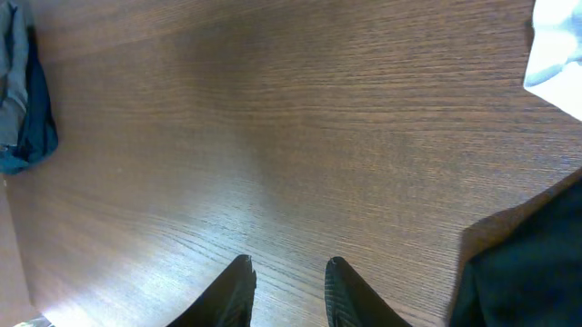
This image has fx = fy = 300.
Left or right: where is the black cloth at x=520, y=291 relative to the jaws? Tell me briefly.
Right, as far as I can tell.
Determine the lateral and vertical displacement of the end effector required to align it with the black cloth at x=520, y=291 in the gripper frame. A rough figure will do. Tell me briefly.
Move the gripper 140 mm right and 73 mm down.
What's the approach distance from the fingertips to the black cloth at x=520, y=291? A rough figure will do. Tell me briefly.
58 mm ahead.
